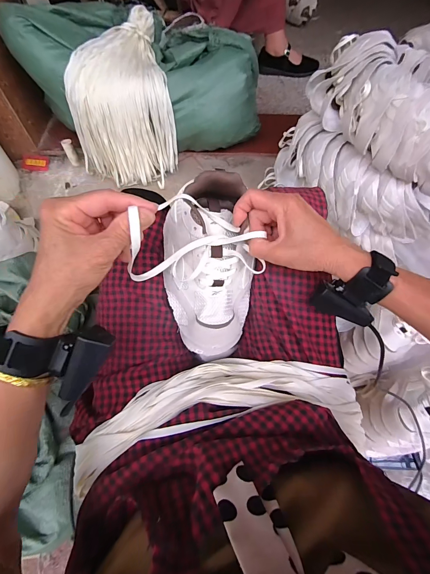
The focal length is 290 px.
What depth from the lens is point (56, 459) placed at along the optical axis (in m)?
0.577

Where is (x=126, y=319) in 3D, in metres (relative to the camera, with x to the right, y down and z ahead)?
(-0.115, 0.042, 0.382)

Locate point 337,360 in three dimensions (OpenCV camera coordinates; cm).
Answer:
(16.0, 9.6, 38.5)

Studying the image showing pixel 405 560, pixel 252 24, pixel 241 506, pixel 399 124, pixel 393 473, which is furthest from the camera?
pixel 252 24

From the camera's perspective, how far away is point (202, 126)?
0.838 metres

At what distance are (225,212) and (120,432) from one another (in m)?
0.291

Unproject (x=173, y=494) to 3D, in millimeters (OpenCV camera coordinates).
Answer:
(-35, 173, 246)

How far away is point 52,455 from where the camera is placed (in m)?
0.573

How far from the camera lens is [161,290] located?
15.42 inches

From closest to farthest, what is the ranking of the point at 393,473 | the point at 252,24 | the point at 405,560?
the point at 405,560 < the point at 393,473 < the point at 252,24

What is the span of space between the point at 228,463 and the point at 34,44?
3.154 ft

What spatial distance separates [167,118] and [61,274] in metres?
0.720

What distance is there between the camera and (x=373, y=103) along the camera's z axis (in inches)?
24.02

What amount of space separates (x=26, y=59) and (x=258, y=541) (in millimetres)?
1024

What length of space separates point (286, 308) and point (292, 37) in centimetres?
153.3

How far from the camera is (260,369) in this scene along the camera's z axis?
0.382 metres

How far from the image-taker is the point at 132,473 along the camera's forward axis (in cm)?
28.5

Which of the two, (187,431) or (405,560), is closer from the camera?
(405,560)

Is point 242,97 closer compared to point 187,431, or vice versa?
point 187,431

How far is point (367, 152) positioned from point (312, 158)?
0.387ft

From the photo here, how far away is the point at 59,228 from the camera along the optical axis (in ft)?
0.794

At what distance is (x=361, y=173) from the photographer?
2.201ft

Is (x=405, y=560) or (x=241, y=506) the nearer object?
(x=405, y=560)
